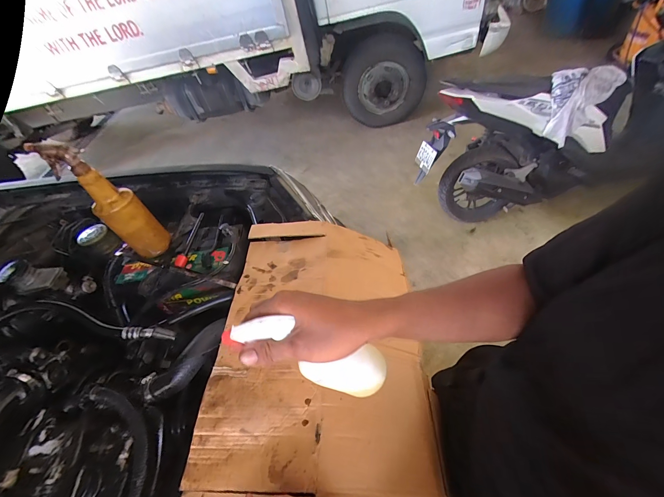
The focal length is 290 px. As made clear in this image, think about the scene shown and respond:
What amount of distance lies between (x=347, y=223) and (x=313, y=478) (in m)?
1.922

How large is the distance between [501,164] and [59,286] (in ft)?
7.349

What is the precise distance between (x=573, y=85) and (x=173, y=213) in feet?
6.885

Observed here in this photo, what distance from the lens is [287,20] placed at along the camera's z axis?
2.215m

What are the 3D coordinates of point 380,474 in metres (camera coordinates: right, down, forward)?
(0.072, 0.336, 0.433)

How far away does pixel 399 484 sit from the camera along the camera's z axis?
43.7 cm

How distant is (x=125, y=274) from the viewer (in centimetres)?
71.8

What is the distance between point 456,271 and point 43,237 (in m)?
1.850

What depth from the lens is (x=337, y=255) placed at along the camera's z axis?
699 mm

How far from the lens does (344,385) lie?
387 mm

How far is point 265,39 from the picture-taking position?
2.364m

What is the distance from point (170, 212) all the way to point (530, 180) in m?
1.935

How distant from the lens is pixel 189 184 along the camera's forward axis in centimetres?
88.8

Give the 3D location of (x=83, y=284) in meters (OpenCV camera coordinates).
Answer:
(-0.668, 0.096, 0.783)

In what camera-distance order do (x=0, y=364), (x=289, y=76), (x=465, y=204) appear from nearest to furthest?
(x=0, y=364) → (x=465, y=204) → (x=289, y=76)

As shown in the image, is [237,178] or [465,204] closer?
[237,178]

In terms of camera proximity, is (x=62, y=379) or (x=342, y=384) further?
(x=62, y=379)

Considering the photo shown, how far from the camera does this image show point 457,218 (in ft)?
6.818

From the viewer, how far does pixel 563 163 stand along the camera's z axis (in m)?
1.707

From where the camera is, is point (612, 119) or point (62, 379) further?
point (612, 119)

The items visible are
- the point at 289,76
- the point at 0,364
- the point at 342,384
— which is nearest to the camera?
the point at 342,384

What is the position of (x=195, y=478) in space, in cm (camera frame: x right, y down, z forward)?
(-19.6, 33.1, 42.0)
